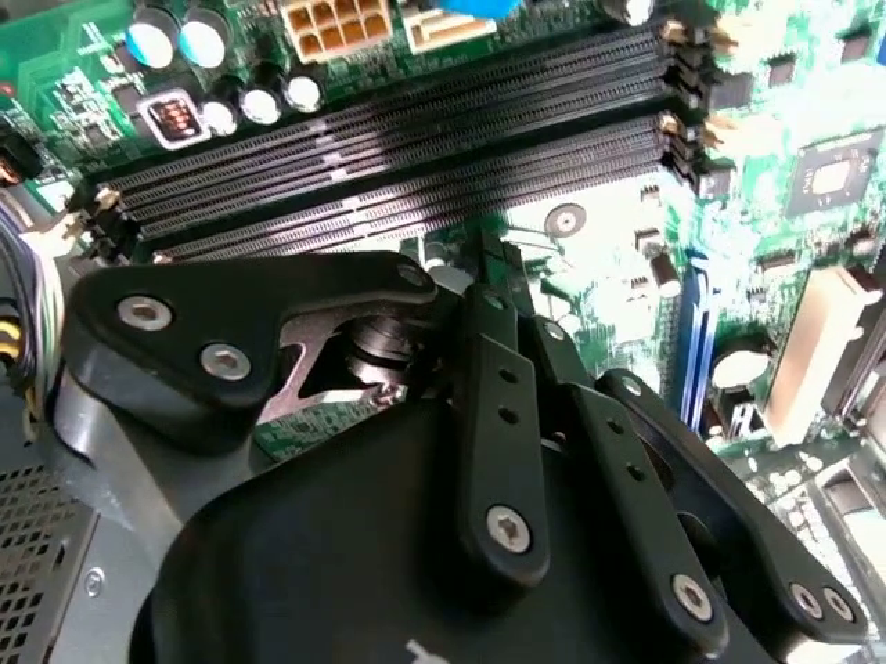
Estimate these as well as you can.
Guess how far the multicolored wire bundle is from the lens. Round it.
14 cm.
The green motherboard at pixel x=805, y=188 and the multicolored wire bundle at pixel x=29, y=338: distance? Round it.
21 cm.
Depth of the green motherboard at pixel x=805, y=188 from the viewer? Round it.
15 cm.
